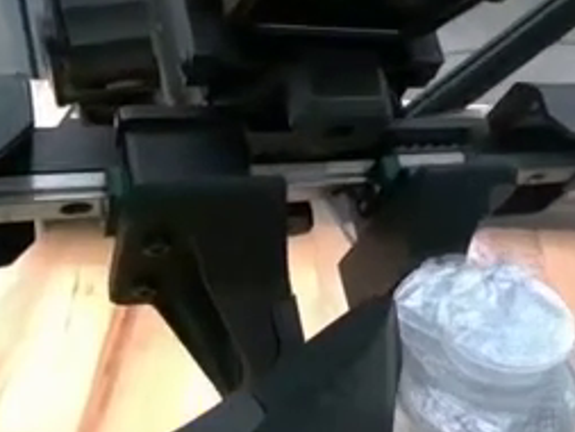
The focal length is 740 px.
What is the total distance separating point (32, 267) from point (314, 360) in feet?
1.51

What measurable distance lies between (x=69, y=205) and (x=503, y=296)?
9.5cm

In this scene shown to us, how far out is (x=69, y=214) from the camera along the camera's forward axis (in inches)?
6.52

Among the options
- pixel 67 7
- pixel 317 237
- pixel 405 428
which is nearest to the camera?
pixel 405 428

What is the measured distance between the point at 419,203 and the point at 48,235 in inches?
16.44

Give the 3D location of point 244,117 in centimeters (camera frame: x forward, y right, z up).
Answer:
(16.6, -0.8, 2.2)

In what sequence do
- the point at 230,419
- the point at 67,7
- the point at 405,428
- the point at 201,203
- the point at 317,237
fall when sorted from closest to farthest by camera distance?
the point at 230,419 < the point at 405,428 < the point at 201,203 < the point at 67,7 < the point at 317,237

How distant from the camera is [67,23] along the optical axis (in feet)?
1.42

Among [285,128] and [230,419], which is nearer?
[230,419]

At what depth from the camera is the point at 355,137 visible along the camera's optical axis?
0.17 meters

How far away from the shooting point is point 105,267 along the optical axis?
515 millimetres

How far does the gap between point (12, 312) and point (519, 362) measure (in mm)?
426

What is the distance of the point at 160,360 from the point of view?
1.475ft

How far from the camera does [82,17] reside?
0.43 m

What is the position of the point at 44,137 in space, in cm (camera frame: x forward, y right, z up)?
(16.5, -4.8, 1.6)

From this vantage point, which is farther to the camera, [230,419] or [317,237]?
[317,237]

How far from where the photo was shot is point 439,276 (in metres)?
0.12

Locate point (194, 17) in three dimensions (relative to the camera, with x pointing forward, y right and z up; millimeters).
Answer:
(161, -18, 42)

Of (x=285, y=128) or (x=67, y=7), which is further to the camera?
(x=67, y=7)

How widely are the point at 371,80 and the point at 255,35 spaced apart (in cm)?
2.6

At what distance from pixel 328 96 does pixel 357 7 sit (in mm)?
22

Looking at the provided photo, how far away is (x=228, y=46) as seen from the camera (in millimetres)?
158

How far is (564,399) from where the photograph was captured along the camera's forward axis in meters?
0.11
